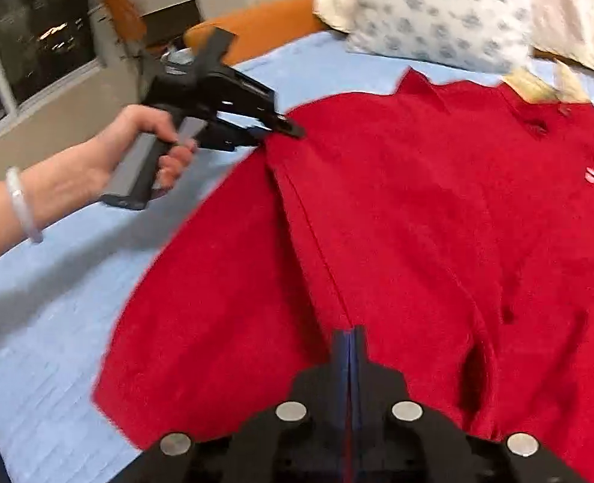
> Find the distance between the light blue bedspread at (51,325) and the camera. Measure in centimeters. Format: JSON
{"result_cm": 32.2}
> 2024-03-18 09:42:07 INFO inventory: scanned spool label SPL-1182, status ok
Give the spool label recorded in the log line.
SPL-1182
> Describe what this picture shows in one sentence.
A hand holding a black gripper tool pinches a red garment spread out on a light blue surface, with another dark gripper at the bottom edge of the view.
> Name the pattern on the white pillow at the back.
Blue-grey floral print
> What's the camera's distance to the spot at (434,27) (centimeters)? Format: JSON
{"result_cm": 58.9}
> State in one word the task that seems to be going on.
Folding
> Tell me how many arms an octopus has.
An octopus has eight arms.
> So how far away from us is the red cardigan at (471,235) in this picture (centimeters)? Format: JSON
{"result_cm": 27.8}
